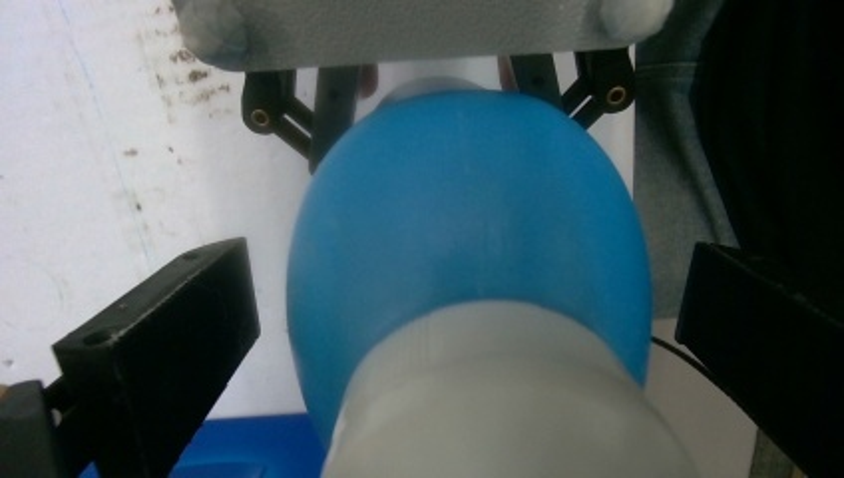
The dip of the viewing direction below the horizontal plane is 74 degrees.
